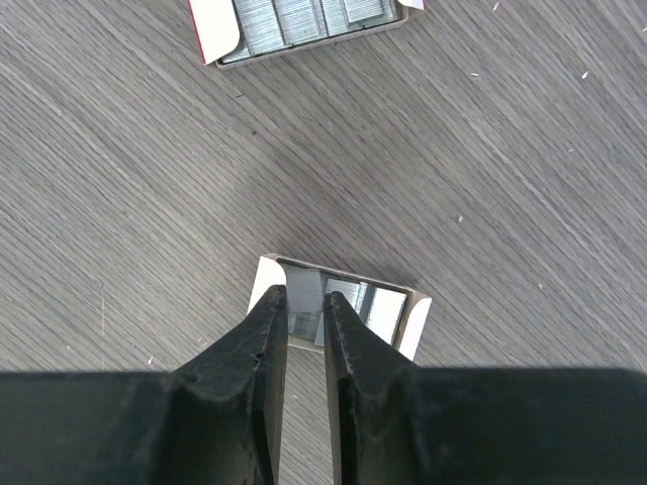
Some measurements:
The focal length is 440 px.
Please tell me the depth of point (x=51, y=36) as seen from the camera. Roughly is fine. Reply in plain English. The depth of point (x=51, y=36) is 0.15 m.
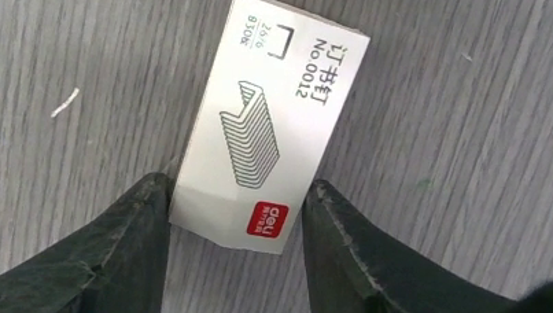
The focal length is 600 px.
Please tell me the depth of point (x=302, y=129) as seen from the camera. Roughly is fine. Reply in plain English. The depth of point (x=302, y=129) is 0.13 m.
